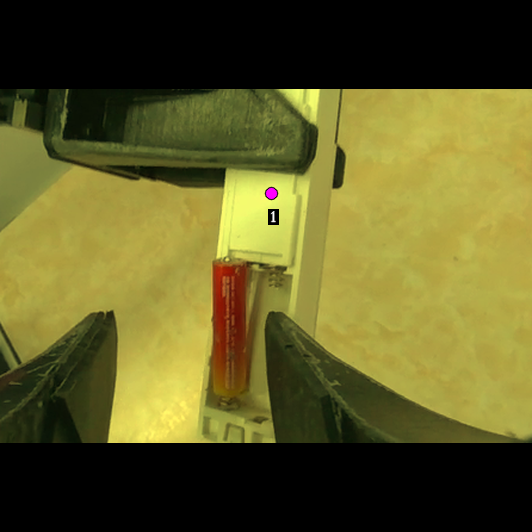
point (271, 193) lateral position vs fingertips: 0.025 meters to the right
